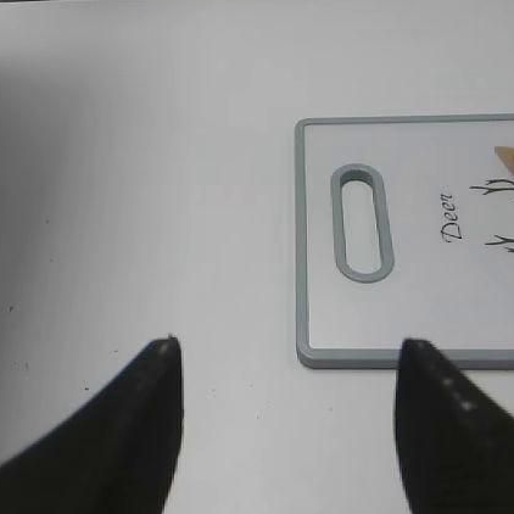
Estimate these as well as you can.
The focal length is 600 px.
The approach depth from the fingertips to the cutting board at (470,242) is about 29.0 centimeters.
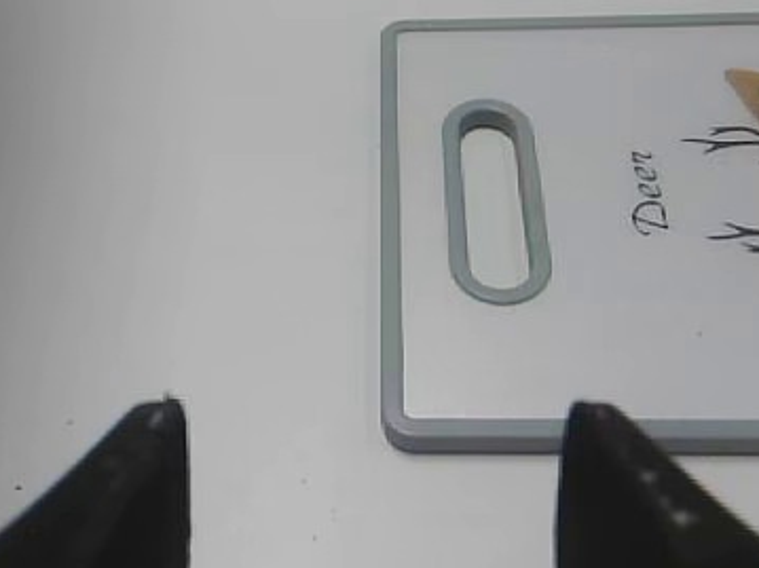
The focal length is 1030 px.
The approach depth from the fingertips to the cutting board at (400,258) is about 28.8 centimeters.
